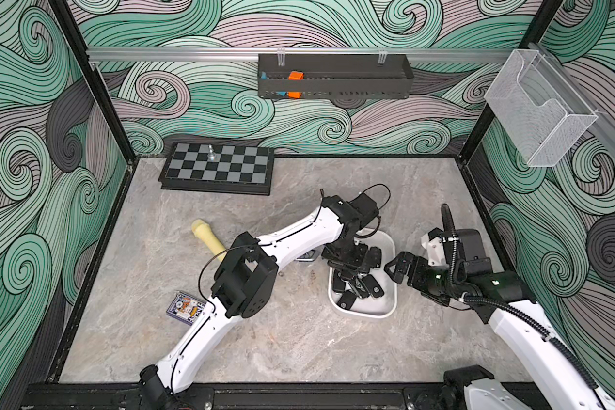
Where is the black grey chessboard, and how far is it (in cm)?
(190, 166), 115.5 cm
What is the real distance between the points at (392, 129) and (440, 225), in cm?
35.8
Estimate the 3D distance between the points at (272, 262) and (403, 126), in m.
0.817
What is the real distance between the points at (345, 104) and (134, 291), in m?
0.828
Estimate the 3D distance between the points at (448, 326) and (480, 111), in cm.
67.9
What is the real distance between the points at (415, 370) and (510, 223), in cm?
54.5
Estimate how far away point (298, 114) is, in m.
1.152
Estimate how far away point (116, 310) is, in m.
0.886
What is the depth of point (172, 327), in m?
0.864
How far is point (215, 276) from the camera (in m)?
0.631
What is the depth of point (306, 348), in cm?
83.1
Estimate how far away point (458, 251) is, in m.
0.619
